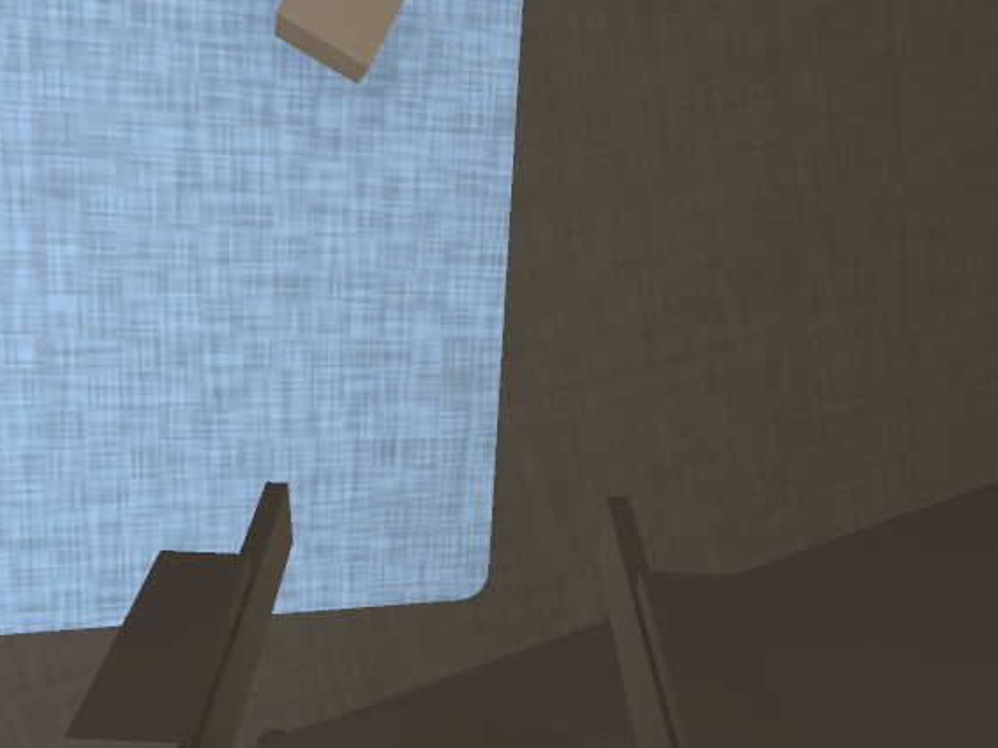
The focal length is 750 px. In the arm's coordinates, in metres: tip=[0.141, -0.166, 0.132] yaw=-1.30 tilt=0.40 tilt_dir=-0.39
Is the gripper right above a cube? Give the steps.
Cube: pixel (342, 2)
Spot straight below the gripper: (339, 335)
Gap right in the picture ≈ -0.004 m
Gap up in the picture ≈ 0.135 m
Picture right, in the arm's axes = (cos(yaw), sin(yaw)) = (cos(-1.30), sin(-1.30)) = (0.267, -0.964)
Picture up, in the arm's axes = (-sin(yaw), cos(yaw)) = (0.964, 0.267)
Move = gap right * picture right + gap up * picture up = -0.004 * (0.267, -0.964) + 0.135 * (0.964, 0.267) = (0.129, 0.040) m
New position = tip + move = (0.141, -0.166) + (0.129, 0.040) = (0.270, -0.126) m
Length of the move = sqrt(0.129^2 + 0.040^2) = 0.135 m
Lined up (within 0.02 m)? 0.135 >= 0.02, so no
